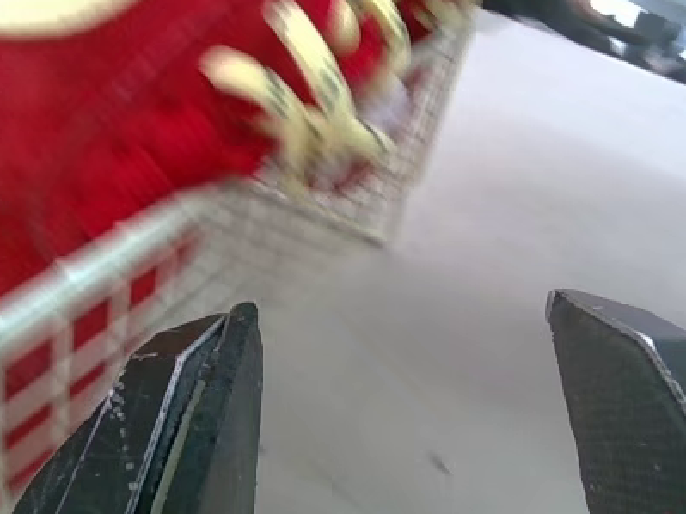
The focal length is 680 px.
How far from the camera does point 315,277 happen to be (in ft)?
0.963

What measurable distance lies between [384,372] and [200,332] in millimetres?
177

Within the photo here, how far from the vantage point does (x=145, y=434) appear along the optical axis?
0.064 metres

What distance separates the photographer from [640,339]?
76mm

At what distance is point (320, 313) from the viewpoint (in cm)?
27.4

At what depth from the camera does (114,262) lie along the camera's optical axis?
0.112 meters

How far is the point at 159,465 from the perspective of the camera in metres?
0.062

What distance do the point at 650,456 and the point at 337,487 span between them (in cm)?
14.6

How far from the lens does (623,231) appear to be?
0.391 m

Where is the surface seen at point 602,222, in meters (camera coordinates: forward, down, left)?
(0.394, -0.020, -0.149)

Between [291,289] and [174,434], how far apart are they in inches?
8.61

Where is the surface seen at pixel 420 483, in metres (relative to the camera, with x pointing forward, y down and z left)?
(0.211, 0.071, -0.024)

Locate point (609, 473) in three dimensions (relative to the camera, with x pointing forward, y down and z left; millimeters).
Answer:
(82, 26, -32)

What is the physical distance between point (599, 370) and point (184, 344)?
51 mm

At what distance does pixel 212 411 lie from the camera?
6.8cm

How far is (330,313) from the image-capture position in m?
0.275

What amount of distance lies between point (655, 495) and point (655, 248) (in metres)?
0.342
